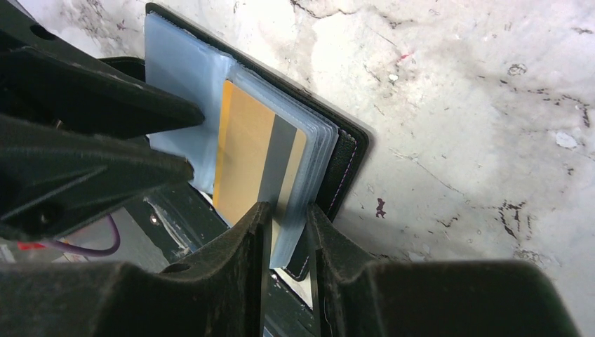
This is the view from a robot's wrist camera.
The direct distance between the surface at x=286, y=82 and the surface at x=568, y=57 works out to 4 inches.
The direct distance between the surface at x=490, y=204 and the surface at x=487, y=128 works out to 1 inch.
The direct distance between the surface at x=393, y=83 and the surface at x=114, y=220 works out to 16 inches.
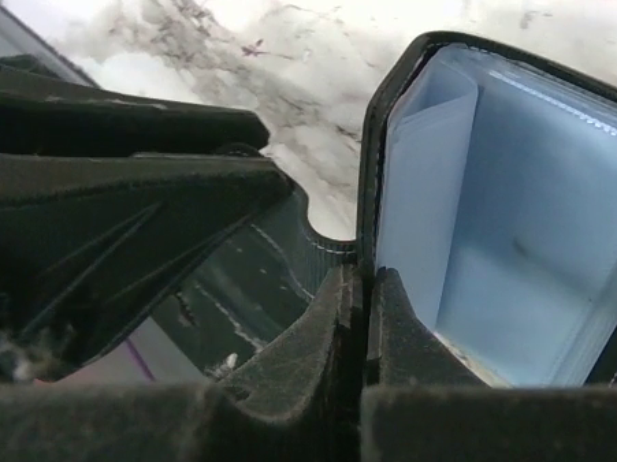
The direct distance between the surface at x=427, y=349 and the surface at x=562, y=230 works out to 4 inches.
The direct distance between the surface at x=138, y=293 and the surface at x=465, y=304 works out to 4 inches.
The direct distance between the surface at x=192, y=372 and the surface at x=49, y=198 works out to 10 inches.
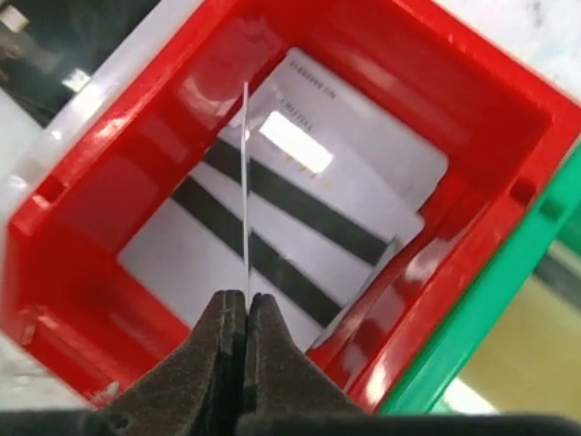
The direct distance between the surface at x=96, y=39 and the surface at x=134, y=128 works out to 4 inches.
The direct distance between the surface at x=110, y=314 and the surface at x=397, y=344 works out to 5 inches.
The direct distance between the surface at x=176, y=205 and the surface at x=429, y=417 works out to 9 inches.
